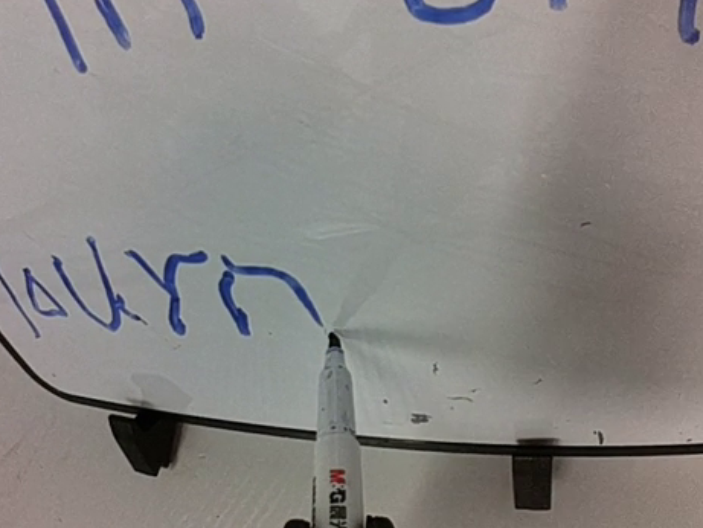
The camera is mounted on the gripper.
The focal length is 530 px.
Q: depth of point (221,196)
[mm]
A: Approximately 124mm.
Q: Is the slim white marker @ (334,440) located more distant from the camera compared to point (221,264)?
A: Nope.
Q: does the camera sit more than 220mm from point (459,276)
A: Nope.
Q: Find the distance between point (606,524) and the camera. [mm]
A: Approximately 159mm.
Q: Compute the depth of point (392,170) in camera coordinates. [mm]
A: Approximately 109mm.
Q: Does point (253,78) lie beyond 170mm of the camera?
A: Nope.
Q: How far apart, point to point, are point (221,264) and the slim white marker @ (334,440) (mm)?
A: Approximately 59mm.
